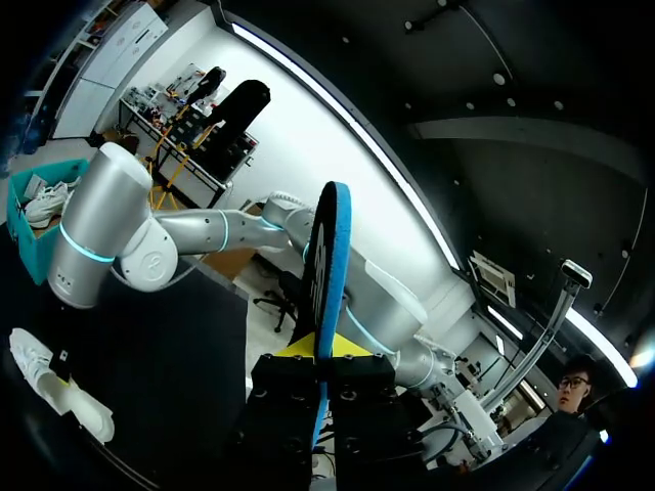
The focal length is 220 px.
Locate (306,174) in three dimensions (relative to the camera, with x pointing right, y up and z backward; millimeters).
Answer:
(-275, 1110, -2994)

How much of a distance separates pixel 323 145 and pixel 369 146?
67.7cm

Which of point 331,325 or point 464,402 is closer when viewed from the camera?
point 331,325

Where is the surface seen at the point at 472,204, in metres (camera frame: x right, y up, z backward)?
(2.619, 0.836, -3.151)

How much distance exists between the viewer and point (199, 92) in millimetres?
1599

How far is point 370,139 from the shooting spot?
2676mm

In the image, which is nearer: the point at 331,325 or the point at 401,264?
the point at 331,325

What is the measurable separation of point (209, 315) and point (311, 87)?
119.65 inches

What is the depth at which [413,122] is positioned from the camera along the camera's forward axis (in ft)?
7.693

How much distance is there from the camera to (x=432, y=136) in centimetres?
223.5

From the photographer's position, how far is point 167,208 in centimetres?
223.6

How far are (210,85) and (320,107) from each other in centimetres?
163.6

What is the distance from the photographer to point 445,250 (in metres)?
3.978

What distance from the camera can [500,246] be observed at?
307.5cm

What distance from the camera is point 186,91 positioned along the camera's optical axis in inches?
79.62

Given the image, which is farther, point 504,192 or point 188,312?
point 504,192

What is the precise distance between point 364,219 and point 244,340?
3.042 m
